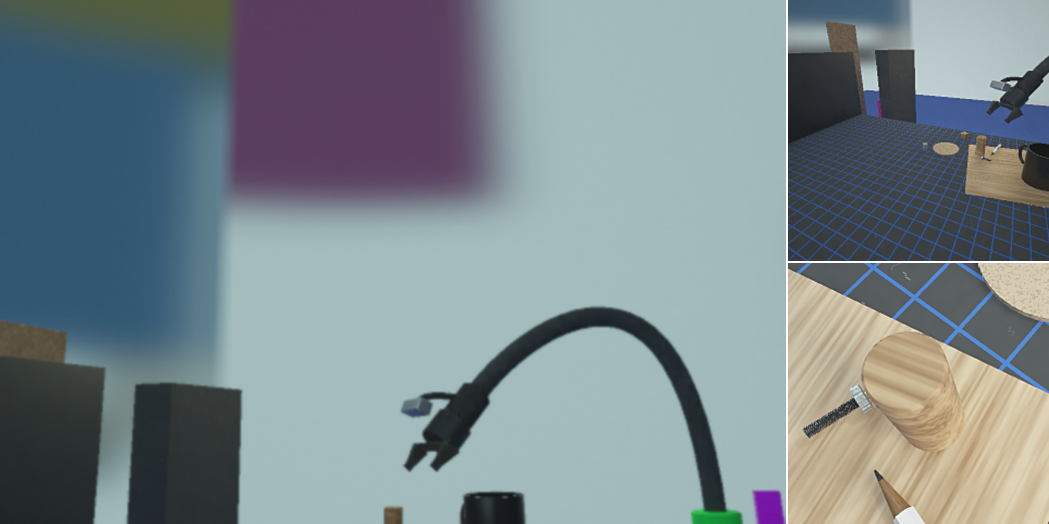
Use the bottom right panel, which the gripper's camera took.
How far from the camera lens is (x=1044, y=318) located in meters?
0.225

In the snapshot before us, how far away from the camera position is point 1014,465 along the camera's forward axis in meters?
0.207

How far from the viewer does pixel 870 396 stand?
16.0 centimetres

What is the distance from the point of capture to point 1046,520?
19.6 centimetres

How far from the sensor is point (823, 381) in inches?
9.43

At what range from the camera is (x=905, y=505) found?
0.203m

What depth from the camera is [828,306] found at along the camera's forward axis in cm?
25.4

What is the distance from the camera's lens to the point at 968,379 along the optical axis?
0.738ft
